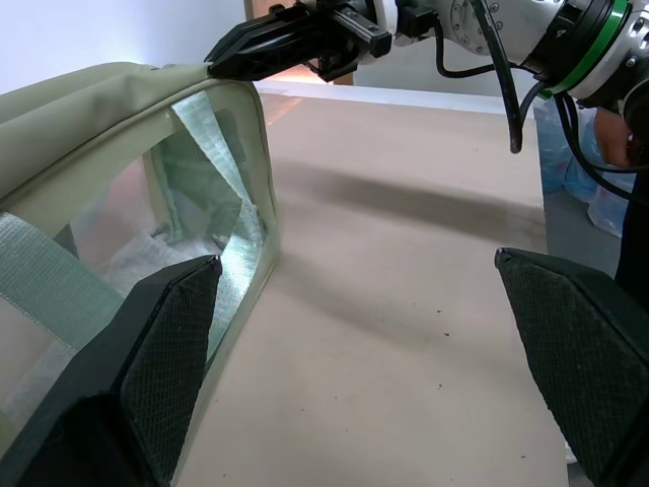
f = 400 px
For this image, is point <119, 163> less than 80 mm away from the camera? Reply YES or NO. NO
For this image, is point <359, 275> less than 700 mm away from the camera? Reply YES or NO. YES
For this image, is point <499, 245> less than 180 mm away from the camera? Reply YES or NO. NO
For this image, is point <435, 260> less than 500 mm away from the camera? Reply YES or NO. YES
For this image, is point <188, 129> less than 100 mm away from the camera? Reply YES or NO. NO
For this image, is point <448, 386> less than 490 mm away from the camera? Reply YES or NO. YES
